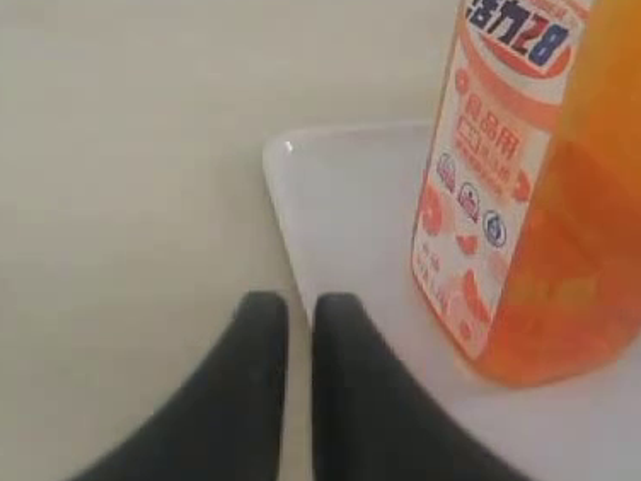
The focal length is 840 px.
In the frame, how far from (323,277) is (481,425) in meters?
0.093

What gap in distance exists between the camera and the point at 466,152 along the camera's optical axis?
0.972 ft

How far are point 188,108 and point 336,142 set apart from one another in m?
0.088

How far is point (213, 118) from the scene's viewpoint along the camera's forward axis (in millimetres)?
460

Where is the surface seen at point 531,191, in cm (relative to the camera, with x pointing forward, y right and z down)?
(26.8, 6.7, -1.6)

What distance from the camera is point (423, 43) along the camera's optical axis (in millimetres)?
556

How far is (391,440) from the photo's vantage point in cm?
7.9

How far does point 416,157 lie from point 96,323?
0.191 metres

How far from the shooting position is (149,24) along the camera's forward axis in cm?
54.4

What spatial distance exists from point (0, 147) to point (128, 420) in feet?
0.621

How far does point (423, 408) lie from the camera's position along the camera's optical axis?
0.087m

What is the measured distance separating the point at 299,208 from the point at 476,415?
13.4 cm

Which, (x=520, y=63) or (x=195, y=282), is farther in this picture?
(x=195, y=282)

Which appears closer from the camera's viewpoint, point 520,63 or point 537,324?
point 520,63

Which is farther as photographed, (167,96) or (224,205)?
(167,96)

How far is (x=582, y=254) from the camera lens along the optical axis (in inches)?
11.28

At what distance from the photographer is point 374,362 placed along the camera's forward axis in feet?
0.316

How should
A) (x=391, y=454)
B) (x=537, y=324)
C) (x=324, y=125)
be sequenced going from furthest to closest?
(x=324, y=125), (x=537, y=324), (x=391, y=454)

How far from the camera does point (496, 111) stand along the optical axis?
0.273m

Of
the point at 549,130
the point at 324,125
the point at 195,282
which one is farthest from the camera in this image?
the point at 324,125

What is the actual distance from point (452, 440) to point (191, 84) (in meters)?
0.430

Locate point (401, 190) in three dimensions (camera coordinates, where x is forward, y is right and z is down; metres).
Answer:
(0.419, 0.041, -0.025)

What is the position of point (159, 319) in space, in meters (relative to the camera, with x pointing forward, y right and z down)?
(0.339, -0.064, 0.031)
